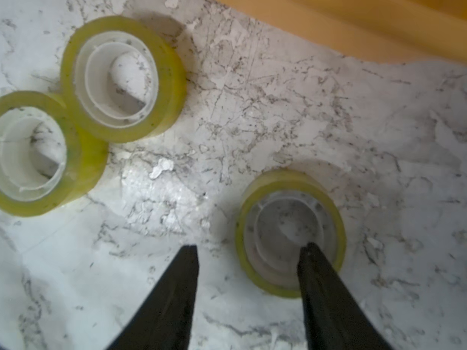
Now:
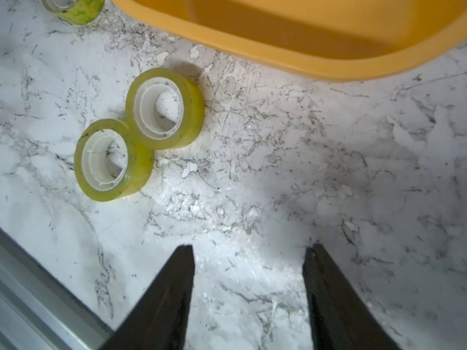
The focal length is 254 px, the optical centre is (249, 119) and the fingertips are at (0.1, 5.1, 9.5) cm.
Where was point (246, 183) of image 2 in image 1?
[244, 188]
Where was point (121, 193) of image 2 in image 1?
[56, 205]
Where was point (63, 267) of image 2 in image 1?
out of view
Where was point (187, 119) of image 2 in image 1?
[163, 100]
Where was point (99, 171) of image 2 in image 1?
[18, 169]
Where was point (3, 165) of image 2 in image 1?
out of view
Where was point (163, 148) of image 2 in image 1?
[123, 140]
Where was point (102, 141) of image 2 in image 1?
[22, 123]
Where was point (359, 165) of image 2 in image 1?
[391, 169]
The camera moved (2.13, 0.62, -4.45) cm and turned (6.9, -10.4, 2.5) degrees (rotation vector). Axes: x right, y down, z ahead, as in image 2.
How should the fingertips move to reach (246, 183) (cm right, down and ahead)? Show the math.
Match in image 1: (244, 188)
Lens distortion: small
With the camera's turn undone = (244, 188) rotated by (-6.9, 10.4, -2.5) degrees = (295, 223)
Parallax in x = 295 − 246 = 49 px
Pixels from centre = 295 − 249 = 46 px
Depth = (focal length × move right − pixels from centre × move ahead) / parallax = (254 × 2.13 − 46 × (-4.45)) / 49 = (541.02 − (-204.7)) / 49 = 745.72 / 49 = 15.2 cm
Right of the camera ≈ -0.2 cm
Down from the camera ≈ 3.6 cm
Offset = (right, down, depth) − fingertips = (-0.2, 3.6, 15.2) − (0.1, 5.1, 9.5) = (-0.3, -1.5, 5.7) cm
Between the fingers? no
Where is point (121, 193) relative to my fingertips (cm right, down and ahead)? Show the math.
Match in image 1: (56, 205)
Lens distortion: small
With the camera's turn undone = (56, 205) rotated by (-6.9, 10.4, -2.5) degrees = (118, 236)
Parallax in y = 236 − 193 = 43 px
Pixels from centre = 236 − 119 = 117 px
Depth = (focal length × move down − pixels from centre × move ahead) / parallax = (254 × 0.62 − 117 × (-4.45)) / 43 = (157.48 − (-520.65)) / 43 = 678.13 / 43 = 15.8 cm
Right of the camera ≈ -8.0 cm
Down from the camera ≈ 4.3 cm
Offset = (right, down, depth) − fingertips = (-8.0, 4.3, 15.8) − (0.1, 5.1, 9.5) = (-8.1, -0.8, 6.3) cm
Between the fingers? no
